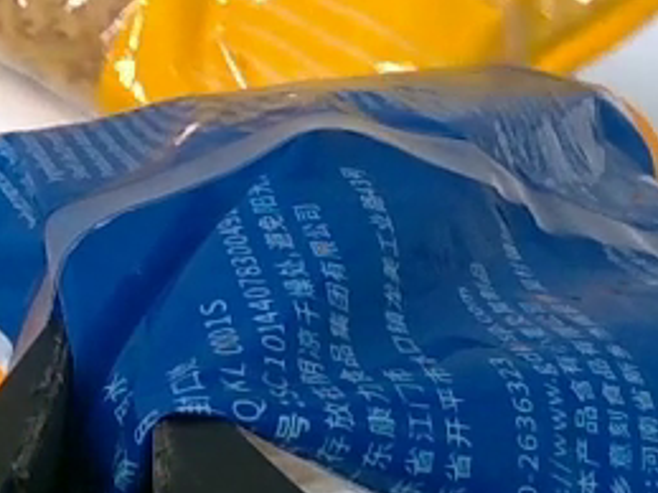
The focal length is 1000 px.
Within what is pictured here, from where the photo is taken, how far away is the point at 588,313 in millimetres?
145

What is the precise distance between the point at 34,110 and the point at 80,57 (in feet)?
0.159

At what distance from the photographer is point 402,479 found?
4.35 inches

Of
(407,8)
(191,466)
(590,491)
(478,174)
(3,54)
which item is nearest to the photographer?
(191,466)

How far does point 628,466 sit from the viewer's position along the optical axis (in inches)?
4.98

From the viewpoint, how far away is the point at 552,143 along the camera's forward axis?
188 millimetres

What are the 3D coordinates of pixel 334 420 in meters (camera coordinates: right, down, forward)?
(0.000, 0.019, 0.109)

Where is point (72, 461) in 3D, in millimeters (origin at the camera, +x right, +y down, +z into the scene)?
(-24, 20, 91)

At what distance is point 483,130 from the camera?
6.93 inches

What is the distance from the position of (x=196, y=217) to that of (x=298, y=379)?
0.027 m

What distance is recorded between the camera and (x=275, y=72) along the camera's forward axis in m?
0.327

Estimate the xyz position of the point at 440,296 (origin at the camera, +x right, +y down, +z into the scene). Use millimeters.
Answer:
(14, 6, 135)

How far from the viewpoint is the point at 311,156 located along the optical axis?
0.456 ft

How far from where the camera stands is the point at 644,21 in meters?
0.359

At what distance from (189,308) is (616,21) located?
0.902ft

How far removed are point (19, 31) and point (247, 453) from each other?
0.302m

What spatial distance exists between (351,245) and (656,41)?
75.5 cm

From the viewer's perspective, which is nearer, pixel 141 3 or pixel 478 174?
pixel 478 174

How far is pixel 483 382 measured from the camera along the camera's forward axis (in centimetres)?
12.3

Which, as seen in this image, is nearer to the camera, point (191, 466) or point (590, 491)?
point (191, 466)

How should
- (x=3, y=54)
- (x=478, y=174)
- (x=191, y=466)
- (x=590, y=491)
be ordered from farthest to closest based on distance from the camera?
(x=3, y=54) → (x=478, y=174) → (x=590, y=491) → (x=191, y=466)

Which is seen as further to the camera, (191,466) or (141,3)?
(141,3)

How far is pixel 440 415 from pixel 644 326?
4.3 cm
